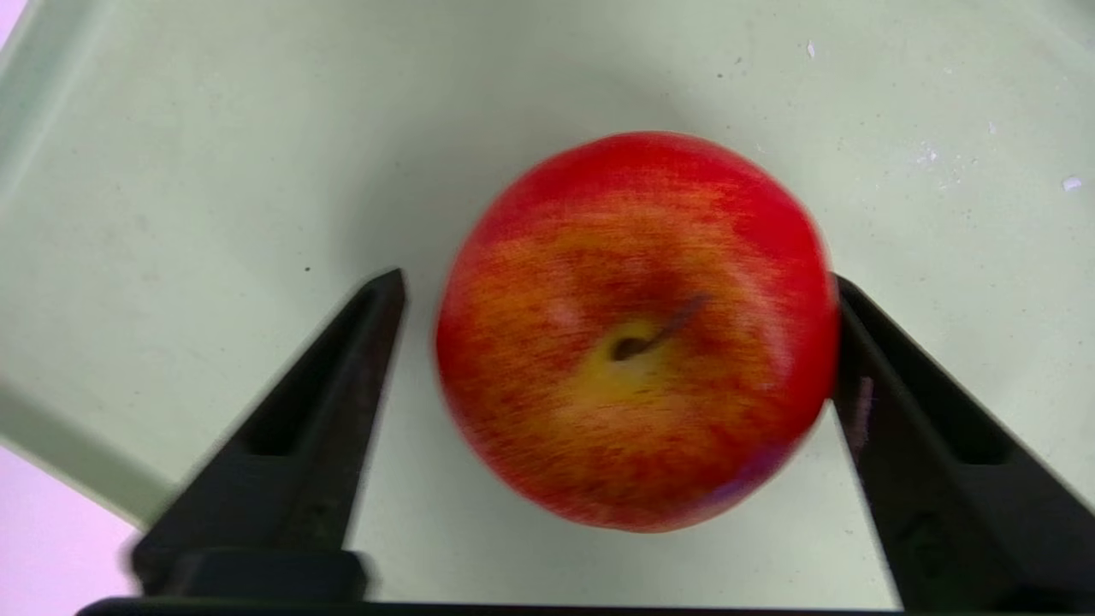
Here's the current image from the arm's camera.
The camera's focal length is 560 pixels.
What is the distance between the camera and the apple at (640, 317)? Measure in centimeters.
around 9.2 cm
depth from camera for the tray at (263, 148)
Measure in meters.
around 0.156 m
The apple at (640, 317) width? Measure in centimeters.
around 6.7 cm
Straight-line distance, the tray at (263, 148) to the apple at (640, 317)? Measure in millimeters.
around 125 mm
